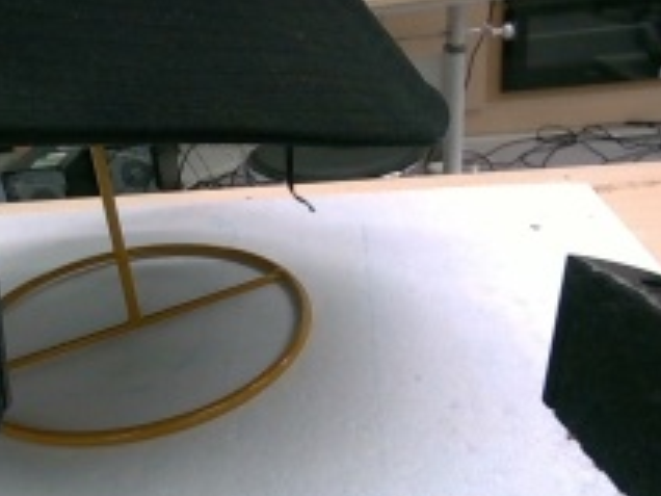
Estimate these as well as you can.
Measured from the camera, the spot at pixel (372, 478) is 209 mm away.
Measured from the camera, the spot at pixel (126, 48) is 142 mm away.
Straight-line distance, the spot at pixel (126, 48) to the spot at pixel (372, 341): 169 mm.
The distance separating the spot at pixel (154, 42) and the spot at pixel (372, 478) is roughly 141 mm.
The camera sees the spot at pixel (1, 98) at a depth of 117 mm.
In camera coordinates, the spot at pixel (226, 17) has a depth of 171 mm.
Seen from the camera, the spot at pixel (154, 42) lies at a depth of 148 mm.
